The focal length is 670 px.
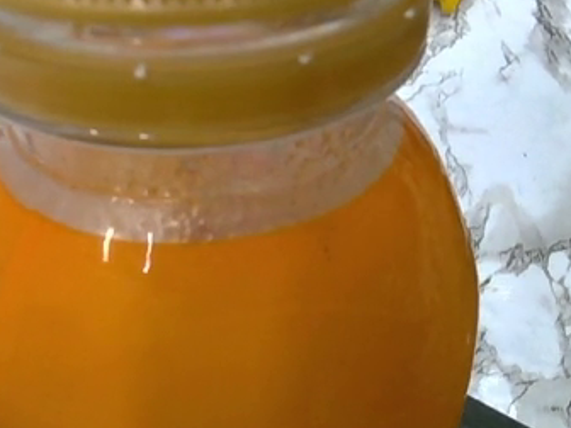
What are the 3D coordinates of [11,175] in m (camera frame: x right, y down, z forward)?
(-0.025, -0.003, 0.061)

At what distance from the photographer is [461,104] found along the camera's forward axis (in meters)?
0.391

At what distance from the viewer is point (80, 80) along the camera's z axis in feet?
0.158

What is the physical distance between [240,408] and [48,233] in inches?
0.87

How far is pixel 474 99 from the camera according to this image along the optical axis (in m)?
0.394

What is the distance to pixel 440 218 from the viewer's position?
2.76 inches

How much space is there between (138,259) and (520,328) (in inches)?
11.26

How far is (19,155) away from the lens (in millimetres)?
60

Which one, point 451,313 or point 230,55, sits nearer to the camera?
point 230,55

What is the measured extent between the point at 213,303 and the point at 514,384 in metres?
0.270

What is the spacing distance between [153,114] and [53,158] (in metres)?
0.013

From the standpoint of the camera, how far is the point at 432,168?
73mm

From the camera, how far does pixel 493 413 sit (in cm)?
9.9

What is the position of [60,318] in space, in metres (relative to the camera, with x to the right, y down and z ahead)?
(-0.019, 0.009, 0.055)

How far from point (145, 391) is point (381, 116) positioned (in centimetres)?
3.4

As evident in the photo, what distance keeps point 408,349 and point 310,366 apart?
0.011m

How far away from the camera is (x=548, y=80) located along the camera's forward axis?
1.326 feet

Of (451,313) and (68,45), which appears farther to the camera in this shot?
(451,313)

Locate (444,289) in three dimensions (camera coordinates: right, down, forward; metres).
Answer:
(0.016, 0.008, 0.067)

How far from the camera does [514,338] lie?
0.305 metres
